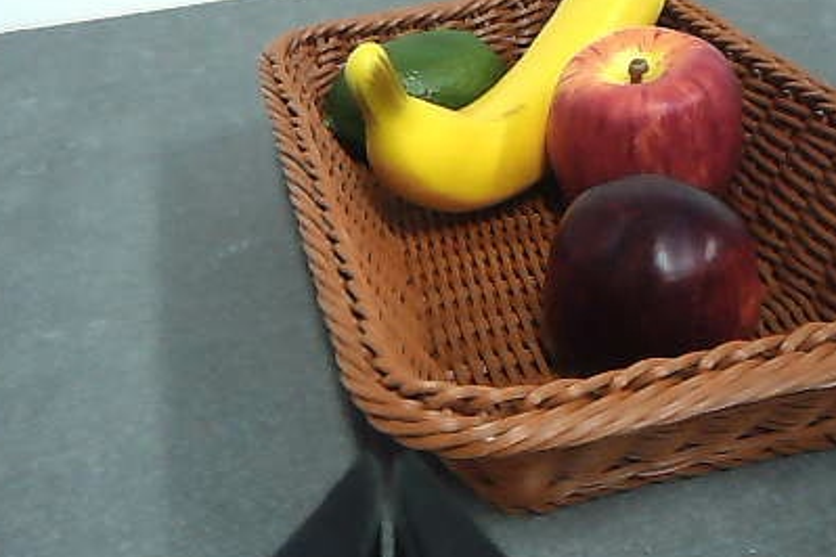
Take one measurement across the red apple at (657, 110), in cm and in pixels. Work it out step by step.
True size ≈ 6.6 cm
Endpoints: (550, 113), (743, 108)
Apparent size = √((743 - 550)² + (113 - 108)²) = 193 px
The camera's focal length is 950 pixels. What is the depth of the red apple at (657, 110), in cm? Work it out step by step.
Distance from the camera = focal length × true size / apparent size = 950 × 6.6 / 193 = 32.5 cm
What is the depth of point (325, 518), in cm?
10.2
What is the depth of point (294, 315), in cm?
36.0
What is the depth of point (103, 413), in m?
0.323
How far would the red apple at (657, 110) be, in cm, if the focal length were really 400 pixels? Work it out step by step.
Distance from the camera = focal length × true size / apparent size = 400 × 6.6 / 193 = 13.7 cm
